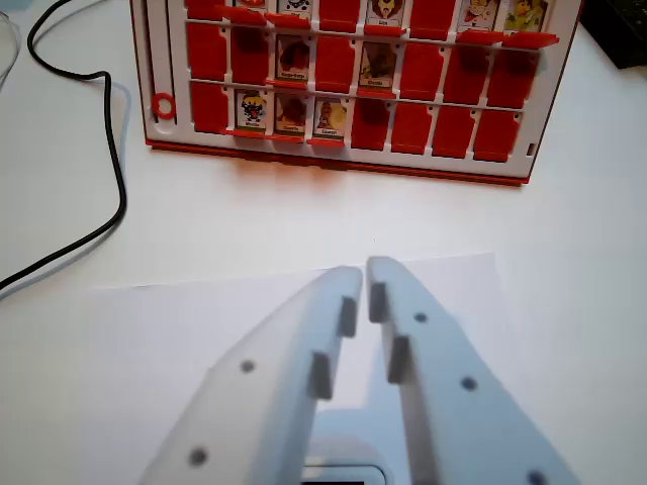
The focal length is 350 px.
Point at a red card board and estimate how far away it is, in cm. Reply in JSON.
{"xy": [344, 77], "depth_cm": 25.6}
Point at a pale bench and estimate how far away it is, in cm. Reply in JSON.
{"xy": [202, 232], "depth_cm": 26.7}
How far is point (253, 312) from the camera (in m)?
0.242
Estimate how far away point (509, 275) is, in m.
0.255
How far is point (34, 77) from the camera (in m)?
0.328
